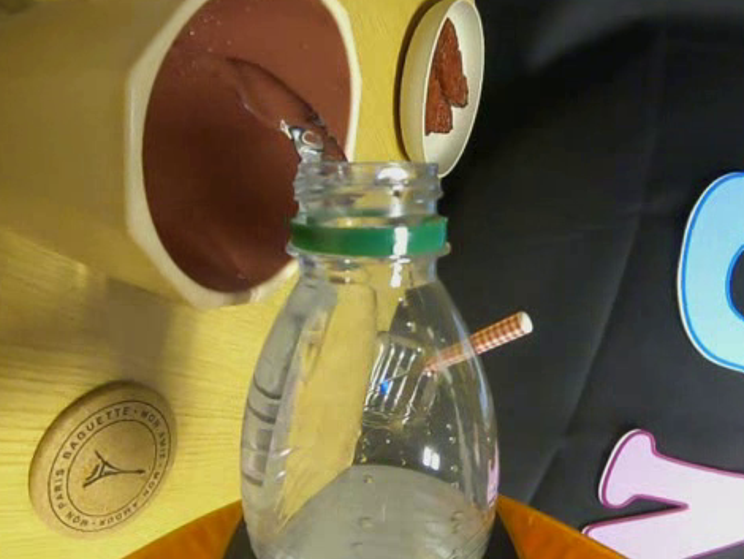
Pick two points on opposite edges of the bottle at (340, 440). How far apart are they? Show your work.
Actual size ≈ 5.3 cm
Edges: (242, 440), (494, 440)
Size in the image = 494 − 242 = 252 px
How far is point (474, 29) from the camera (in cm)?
50.7
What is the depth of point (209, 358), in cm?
29.0
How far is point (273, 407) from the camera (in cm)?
9.9
